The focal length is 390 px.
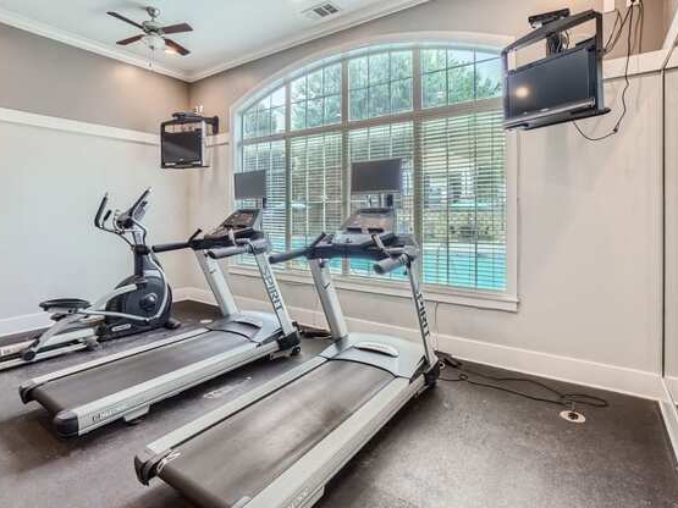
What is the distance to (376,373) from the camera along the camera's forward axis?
9.07ft

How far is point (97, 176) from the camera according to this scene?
5.05 m

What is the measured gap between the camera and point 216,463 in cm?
177

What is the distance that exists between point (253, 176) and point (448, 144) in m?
2.00

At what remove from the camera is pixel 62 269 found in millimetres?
4780

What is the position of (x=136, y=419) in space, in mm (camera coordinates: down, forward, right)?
(1097, 2566, -1345)

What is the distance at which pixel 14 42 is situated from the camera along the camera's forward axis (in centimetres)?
433

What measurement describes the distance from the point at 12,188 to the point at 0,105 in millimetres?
911

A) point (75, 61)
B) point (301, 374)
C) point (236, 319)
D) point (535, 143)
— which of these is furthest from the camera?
point (75, 61)

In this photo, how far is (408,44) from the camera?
408cm

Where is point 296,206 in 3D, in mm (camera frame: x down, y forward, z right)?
(-601, 4999, -550)

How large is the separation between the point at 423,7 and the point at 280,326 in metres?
3.43

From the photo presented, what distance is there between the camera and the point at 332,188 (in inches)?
182

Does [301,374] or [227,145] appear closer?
[301,374]

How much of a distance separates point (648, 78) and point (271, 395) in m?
3.44

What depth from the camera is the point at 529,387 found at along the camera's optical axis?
10.2 feet

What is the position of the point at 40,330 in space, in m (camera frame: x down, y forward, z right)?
(0.90, 4.54, -3.52)

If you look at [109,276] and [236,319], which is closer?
[236,319]

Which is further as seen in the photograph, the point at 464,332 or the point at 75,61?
the point at 75,61

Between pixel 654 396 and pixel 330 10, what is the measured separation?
453cm

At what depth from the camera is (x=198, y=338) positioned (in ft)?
12.0

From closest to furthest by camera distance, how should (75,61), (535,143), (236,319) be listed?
(535,143) → (236,319) → (75,61)

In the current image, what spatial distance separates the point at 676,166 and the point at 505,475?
2.41m
